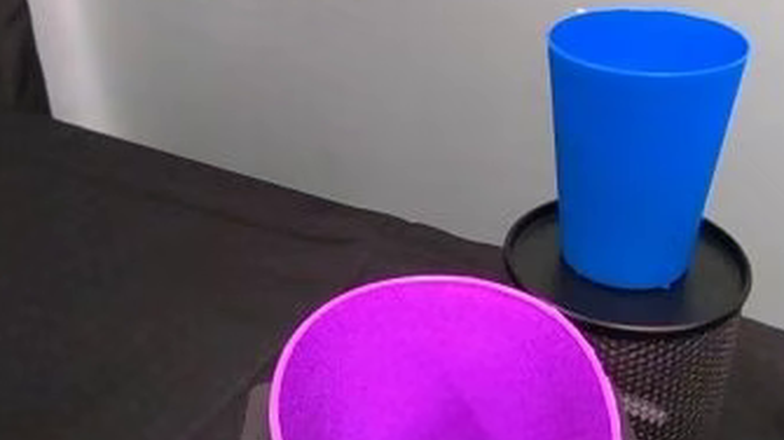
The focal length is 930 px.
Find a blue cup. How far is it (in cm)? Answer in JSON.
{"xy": [644, 80], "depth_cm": 27.0}
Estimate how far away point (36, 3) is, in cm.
108.2
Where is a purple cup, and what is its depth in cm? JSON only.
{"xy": [457, 377], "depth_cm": 16.1}
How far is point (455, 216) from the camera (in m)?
0.901
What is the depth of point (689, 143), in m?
0.281
